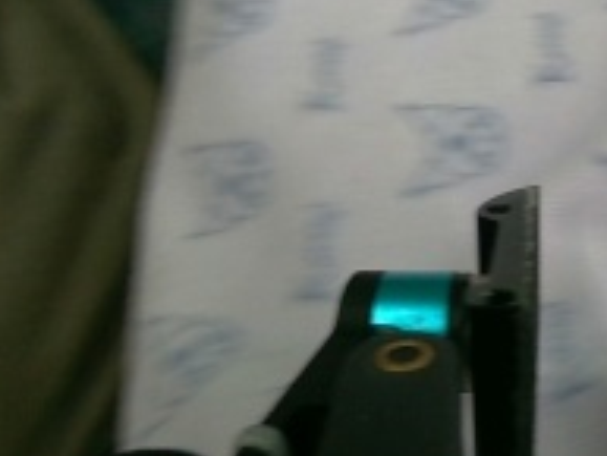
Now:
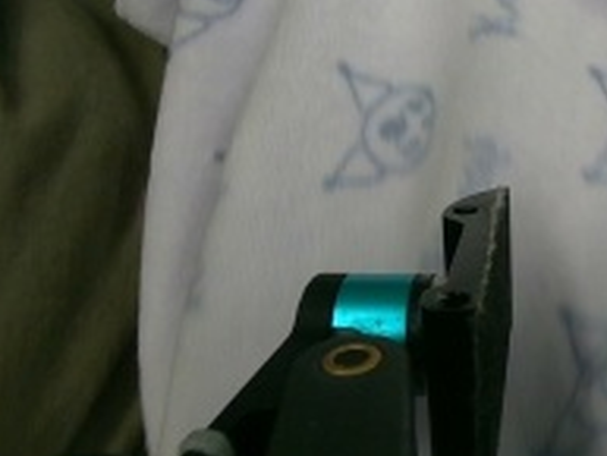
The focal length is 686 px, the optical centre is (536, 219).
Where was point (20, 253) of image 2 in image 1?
[20, 220]
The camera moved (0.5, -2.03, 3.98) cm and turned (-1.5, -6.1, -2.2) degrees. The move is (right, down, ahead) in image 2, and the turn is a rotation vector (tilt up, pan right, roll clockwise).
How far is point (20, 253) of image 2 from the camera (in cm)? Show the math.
Match in image 1: (20, 220)
Lens distortion: too large to triangulate
Depth by eye ≈ 18.6 cm
